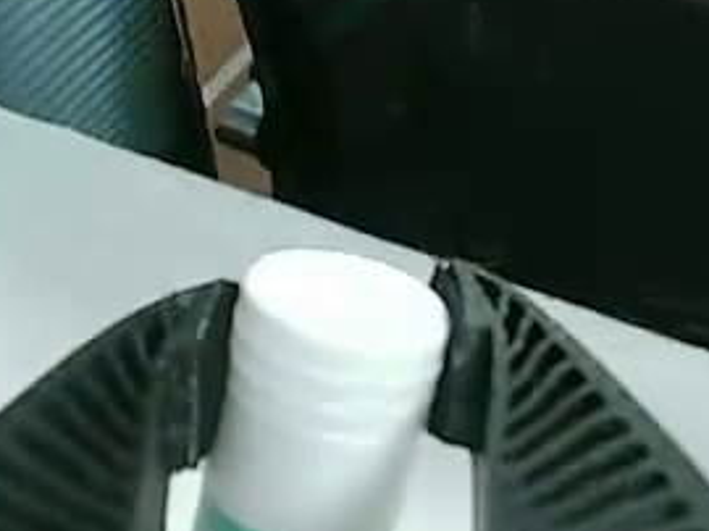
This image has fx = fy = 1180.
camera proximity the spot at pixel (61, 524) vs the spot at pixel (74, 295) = spot at pixel (61, 524)
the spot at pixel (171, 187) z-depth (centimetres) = 48.6
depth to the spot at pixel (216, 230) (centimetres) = 47.0
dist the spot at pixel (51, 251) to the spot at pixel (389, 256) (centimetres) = 13.0
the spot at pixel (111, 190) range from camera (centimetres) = 48.3
